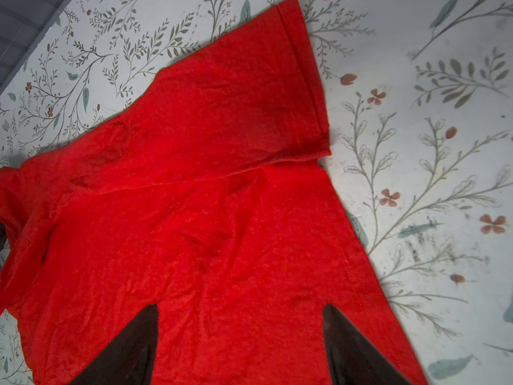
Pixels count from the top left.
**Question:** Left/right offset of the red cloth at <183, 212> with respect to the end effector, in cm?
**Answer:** Left by 6.2 cm

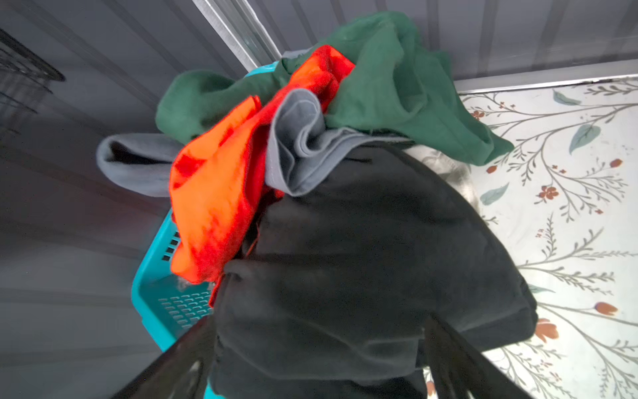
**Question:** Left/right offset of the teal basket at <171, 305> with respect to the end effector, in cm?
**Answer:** Left by 18.0 cm

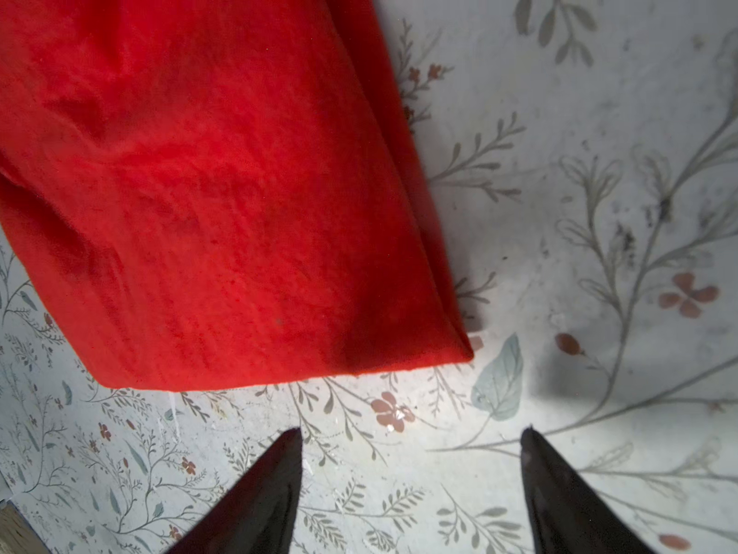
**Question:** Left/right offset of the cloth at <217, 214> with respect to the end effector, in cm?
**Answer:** Left by 7.2 cm

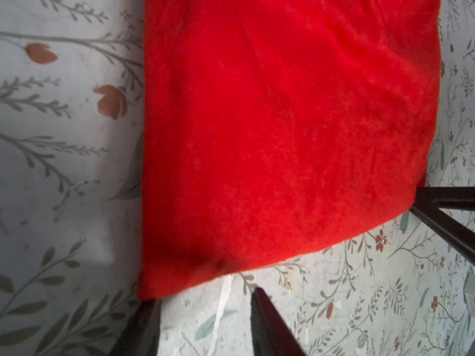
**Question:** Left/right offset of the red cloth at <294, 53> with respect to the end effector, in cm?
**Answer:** Right by 4.4 cm

